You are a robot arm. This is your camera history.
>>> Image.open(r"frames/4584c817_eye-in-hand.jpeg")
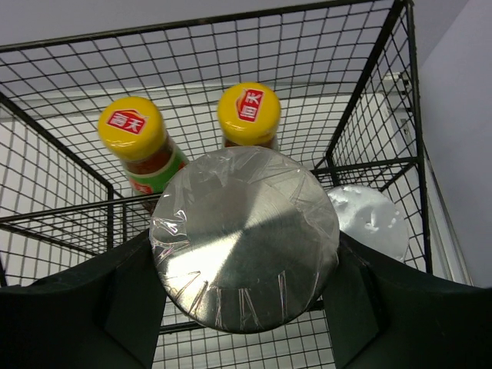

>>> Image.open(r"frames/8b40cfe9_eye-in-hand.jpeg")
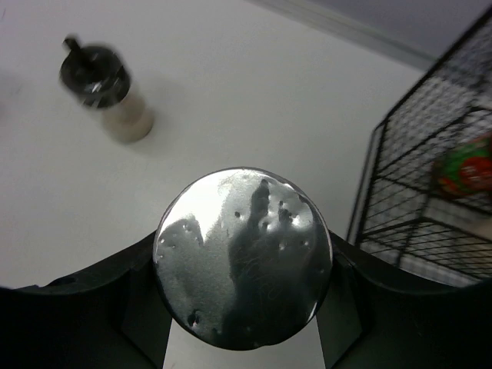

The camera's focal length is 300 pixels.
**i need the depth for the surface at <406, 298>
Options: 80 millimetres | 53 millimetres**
53 millimetres

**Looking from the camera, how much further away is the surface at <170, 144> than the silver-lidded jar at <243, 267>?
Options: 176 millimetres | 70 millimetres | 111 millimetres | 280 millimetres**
280 millimetres

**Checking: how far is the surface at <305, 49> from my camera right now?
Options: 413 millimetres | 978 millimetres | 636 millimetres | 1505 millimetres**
413 millimetres

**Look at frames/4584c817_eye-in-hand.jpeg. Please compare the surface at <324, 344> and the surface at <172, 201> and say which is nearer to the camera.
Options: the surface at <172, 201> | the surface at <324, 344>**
the surface at <172, 201>

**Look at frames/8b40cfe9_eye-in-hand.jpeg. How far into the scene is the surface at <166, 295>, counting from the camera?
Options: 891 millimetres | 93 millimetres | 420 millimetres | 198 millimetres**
93 millimetres

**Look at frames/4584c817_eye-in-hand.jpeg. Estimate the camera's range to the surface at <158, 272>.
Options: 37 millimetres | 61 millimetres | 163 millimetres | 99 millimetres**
99 millimetres

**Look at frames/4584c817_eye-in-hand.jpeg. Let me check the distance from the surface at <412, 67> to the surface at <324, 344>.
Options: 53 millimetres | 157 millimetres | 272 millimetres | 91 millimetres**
272 millimetres

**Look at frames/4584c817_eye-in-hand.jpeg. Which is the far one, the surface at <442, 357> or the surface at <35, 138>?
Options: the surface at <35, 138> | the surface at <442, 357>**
the surface at <35, 138>

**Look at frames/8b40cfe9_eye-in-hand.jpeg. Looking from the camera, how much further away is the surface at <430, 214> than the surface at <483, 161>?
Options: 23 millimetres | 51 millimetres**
51 millimetres

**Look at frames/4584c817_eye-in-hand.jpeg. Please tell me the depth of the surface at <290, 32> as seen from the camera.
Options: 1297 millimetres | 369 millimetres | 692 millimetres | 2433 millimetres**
369 millimetres

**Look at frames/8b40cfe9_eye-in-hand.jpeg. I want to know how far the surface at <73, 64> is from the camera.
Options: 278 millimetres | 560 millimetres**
278 millimetres

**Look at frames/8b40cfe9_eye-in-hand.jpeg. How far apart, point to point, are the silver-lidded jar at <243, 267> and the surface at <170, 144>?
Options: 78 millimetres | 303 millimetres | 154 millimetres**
303 millimetres

